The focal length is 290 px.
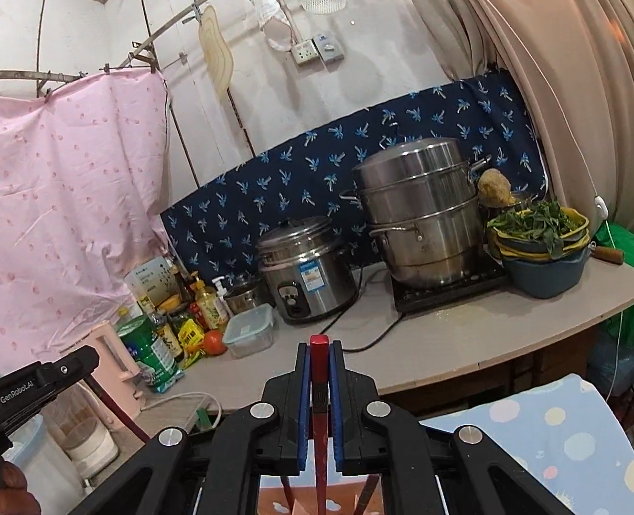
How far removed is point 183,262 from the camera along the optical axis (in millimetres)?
1175

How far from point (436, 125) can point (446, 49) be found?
1.104 feet

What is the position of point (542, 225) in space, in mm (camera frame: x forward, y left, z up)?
(436, -419, 69)

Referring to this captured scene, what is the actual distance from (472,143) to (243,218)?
0.85m

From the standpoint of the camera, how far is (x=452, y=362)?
45.2cm

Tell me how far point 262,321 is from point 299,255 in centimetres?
20.8

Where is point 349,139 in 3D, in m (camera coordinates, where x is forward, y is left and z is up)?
(0.911, -0.103, 0.387)

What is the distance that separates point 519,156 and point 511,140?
0.186ft

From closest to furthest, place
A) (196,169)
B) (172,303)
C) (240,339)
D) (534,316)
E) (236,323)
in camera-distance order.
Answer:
(534,316)
(240,339)
(236,323)
(172,303)
(196,169)

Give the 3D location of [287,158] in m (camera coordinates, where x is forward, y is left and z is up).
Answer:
(0.966, 0.100, 0.336)

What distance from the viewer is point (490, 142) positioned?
30.70 inches

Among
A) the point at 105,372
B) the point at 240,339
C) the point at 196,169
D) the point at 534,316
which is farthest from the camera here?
the point at 196,169

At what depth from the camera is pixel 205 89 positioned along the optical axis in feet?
3.42

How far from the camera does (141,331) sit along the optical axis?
2.241ft

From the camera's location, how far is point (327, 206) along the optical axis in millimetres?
995

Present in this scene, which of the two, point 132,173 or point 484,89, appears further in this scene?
point 132,173

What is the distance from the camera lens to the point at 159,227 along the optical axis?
3.669 ft

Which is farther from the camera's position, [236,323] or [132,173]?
[132,173]

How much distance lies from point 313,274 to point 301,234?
10.9 cm

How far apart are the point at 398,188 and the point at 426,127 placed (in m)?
0.43

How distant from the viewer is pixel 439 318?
1.979ft

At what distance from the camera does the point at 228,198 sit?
105.3 cm

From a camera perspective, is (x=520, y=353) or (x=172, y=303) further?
(x=172, y=303)
